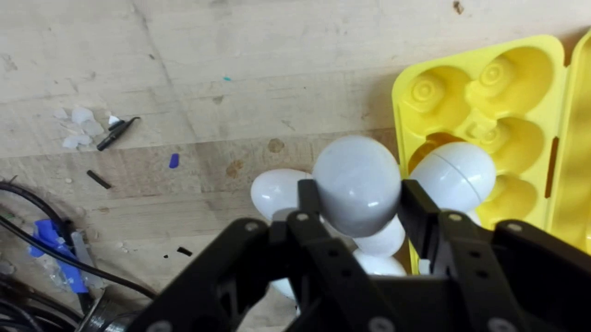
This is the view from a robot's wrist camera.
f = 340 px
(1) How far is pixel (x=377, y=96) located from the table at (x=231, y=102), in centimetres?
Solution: About 10.6 cm
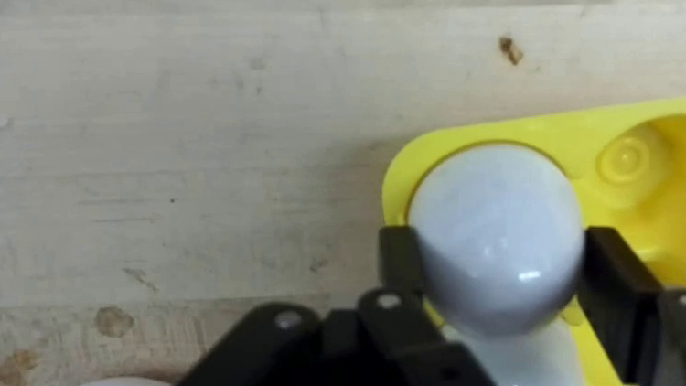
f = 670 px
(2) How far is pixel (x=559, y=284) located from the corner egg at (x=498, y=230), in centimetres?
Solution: About 1.9 cm
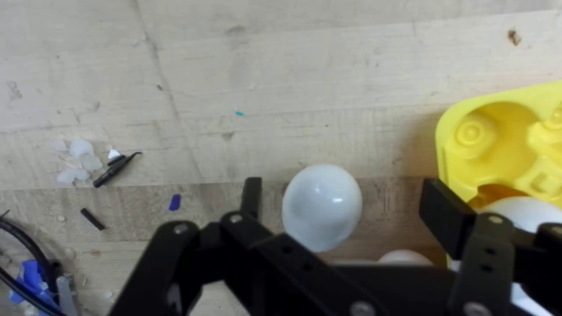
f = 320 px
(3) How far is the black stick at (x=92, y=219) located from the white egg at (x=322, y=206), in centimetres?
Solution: About 17.6 cm
